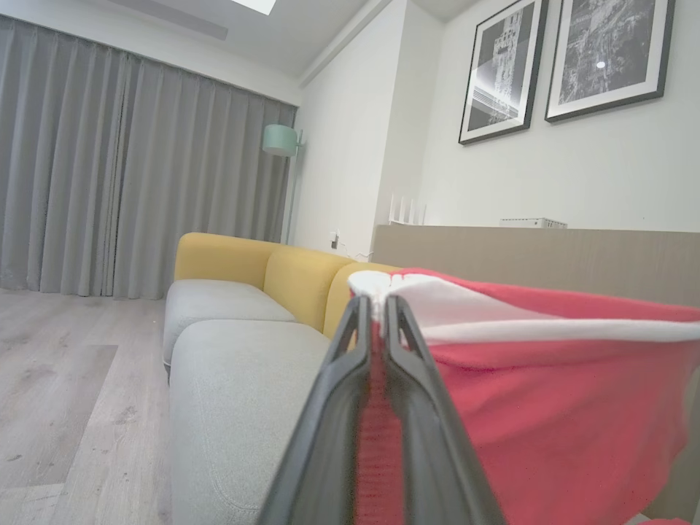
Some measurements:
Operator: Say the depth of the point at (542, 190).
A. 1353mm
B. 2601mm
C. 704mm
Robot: A
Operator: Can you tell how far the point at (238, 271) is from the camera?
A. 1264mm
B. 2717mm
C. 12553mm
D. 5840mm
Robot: B
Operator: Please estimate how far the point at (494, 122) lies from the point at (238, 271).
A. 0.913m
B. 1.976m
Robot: B
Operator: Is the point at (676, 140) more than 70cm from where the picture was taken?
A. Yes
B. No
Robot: A
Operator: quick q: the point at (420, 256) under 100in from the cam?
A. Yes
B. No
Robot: A
